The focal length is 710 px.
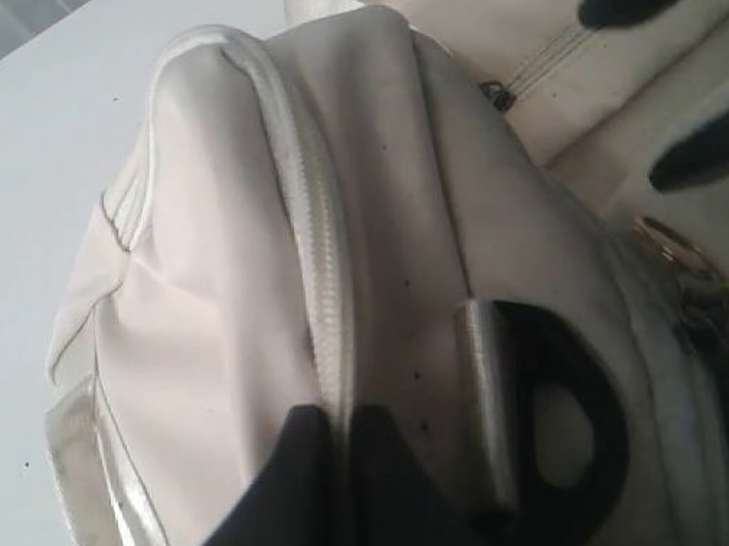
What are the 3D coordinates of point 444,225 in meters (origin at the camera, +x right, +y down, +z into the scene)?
(0.017, -0.010, 0.155)

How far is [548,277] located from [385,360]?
0.143 feet

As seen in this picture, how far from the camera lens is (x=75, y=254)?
1.216 feet

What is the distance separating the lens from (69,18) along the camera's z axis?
1.589 feet

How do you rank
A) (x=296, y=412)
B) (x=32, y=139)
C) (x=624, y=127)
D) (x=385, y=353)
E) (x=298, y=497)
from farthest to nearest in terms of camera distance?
(x=32, y=139), (x=624, y=127), (x=385, y=353), (x=296, y=412), (x=298, y=497)

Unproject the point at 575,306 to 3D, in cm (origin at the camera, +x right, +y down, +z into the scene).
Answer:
(4.6, 0.7, 15.7)

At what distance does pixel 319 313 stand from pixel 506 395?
0.042 metres

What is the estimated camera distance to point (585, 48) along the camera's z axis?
303mm

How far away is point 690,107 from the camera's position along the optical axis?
0.285 meters

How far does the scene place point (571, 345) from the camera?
5.99 inches

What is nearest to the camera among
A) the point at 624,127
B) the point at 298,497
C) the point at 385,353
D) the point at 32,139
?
the point at 298,497

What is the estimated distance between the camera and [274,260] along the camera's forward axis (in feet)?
0.437

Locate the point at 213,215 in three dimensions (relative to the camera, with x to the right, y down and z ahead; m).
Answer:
(-0.030, -0.011, 0.140)

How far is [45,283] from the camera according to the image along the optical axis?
14.47 inches

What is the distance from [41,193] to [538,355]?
0.342m

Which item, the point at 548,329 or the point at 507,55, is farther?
the point at 507,55

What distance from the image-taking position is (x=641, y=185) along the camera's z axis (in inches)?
10.89

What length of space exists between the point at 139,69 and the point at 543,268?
1.148ft

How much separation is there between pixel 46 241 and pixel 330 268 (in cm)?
30.6

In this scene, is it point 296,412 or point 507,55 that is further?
point 507,55

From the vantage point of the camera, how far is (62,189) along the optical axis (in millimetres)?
399

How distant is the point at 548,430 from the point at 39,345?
0.931 ft

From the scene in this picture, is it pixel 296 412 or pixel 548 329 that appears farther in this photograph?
pixel 548 329
